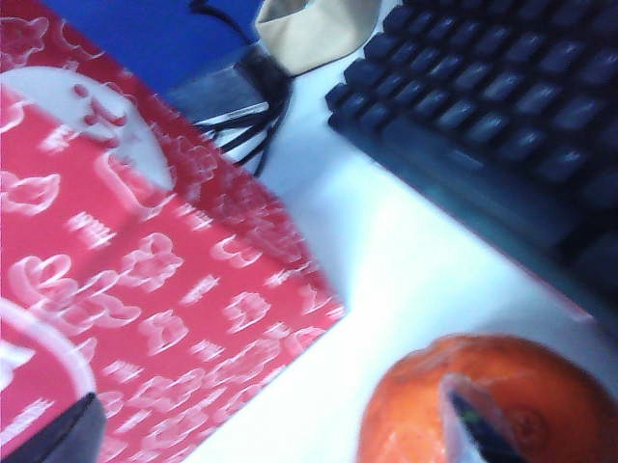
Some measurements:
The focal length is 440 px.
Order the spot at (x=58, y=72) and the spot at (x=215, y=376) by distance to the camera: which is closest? spot at (x=58, y=72)
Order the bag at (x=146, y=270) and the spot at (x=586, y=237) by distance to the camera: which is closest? spot at (x=586, y=237)
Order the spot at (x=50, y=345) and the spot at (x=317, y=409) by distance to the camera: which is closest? spot at (x=50, y=345)
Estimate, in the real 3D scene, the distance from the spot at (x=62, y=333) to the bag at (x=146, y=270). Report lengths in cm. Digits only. 3.9
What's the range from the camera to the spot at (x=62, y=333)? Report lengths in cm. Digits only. 16.5
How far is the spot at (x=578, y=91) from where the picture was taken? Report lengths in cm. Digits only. 14.7
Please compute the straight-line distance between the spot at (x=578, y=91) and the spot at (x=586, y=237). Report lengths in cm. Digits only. 5.2
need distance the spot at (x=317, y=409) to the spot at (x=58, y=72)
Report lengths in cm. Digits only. 16.8
